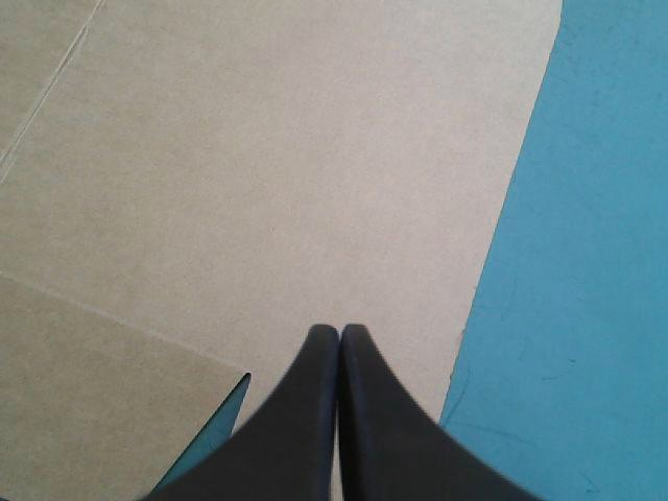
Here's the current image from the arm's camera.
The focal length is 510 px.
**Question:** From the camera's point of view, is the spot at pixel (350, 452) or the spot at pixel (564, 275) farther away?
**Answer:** The spot at pixel (564, 275) is farther.

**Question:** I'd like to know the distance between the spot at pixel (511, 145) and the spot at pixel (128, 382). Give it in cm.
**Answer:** My estimate is 25.6 cm.

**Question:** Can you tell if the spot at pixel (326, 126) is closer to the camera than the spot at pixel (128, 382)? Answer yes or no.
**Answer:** no

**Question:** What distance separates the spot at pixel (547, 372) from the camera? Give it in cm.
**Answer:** Estimated at 28.1 cm.

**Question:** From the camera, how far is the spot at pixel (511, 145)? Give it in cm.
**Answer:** Roughly 31.7 cm.

